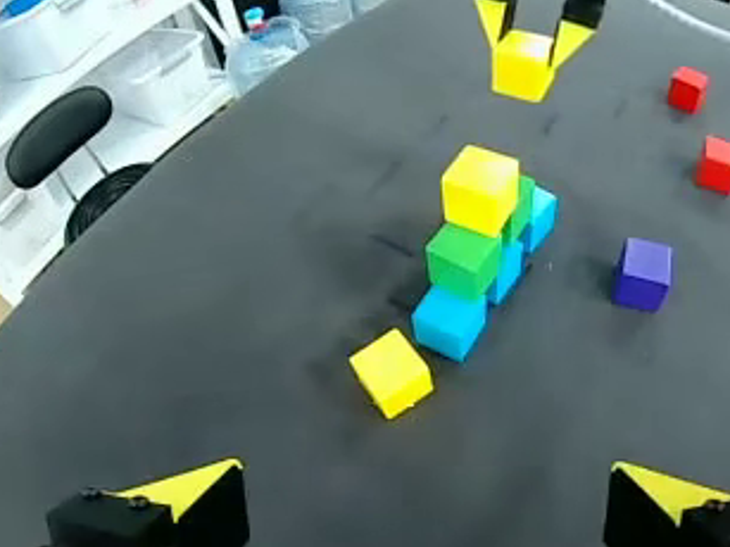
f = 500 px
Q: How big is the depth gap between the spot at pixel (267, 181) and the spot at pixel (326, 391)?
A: 12.2 cm.
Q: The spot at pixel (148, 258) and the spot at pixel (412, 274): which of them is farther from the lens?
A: The spot at pixel (148, 258).
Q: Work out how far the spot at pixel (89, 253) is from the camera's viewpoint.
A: 39.7 cm.
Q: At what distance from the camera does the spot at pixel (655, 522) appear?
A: 7.4 cm.
